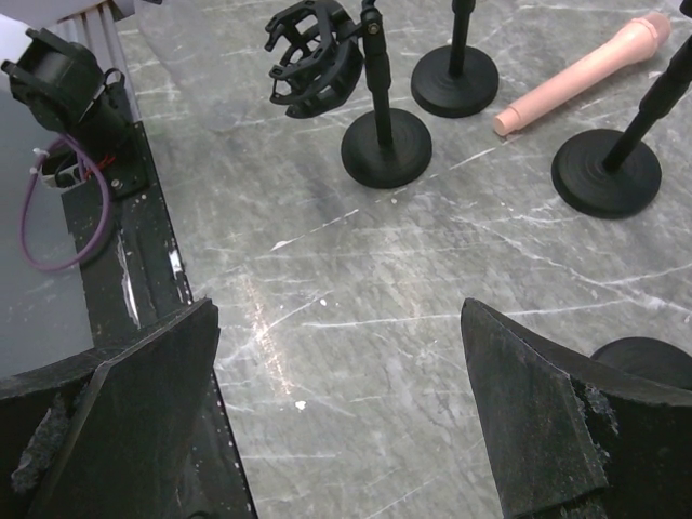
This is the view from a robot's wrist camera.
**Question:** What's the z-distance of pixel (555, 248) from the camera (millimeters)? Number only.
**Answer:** 449

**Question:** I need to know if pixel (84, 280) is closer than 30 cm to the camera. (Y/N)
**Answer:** N.

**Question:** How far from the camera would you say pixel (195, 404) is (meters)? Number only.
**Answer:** 0.129

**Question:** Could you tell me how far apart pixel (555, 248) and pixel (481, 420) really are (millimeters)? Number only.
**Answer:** 372

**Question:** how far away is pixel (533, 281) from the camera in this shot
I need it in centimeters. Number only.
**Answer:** 43.8

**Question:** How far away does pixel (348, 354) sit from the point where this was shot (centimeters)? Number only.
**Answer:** 43.4

